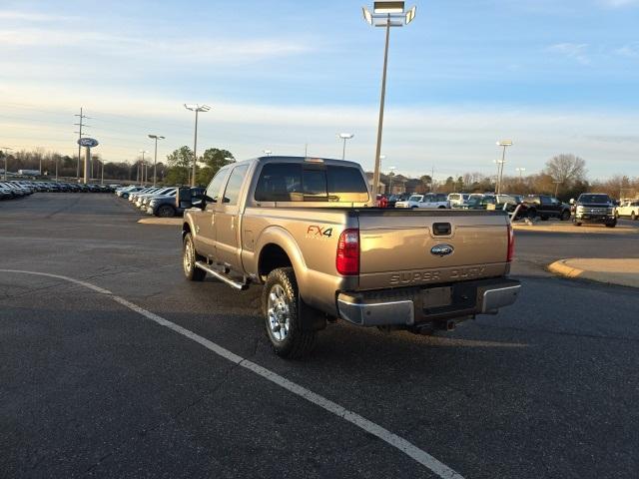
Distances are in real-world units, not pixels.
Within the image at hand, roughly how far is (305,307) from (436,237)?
137 centimetres

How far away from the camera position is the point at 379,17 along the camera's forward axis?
22.5m

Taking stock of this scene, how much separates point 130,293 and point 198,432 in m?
4.76

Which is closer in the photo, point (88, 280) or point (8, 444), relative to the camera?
point (8, 444)

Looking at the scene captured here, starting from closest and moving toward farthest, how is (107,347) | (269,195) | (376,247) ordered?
(376,247)
(107,347)
(269,195)

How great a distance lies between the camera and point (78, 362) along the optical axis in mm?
4676

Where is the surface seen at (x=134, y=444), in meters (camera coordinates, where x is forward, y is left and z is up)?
(3.26, 1.20, -1.33)

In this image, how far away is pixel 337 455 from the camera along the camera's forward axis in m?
3.18

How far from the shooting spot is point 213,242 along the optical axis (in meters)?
7.38

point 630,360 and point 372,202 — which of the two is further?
point 372,202

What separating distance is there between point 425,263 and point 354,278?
0.71 metres

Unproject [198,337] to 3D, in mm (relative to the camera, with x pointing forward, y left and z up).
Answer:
(5523, 1335, -1083)

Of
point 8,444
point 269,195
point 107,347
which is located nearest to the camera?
point 8,444

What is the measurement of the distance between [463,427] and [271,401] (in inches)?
57.5

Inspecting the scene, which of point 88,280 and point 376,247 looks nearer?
point 376,247

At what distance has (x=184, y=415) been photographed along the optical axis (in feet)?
12.1

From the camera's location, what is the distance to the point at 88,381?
4.25 metres

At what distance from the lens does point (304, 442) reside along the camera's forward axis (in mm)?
3330

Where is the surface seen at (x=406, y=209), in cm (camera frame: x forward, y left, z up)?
(459, -80, 28)

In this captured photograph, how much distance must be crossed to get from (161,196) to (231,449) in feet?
91.3

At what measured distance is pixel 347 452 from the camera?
3211 mm

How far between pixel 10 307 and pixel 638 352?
7643mm

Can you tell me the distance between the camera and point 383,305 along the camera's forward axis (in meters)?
4.09
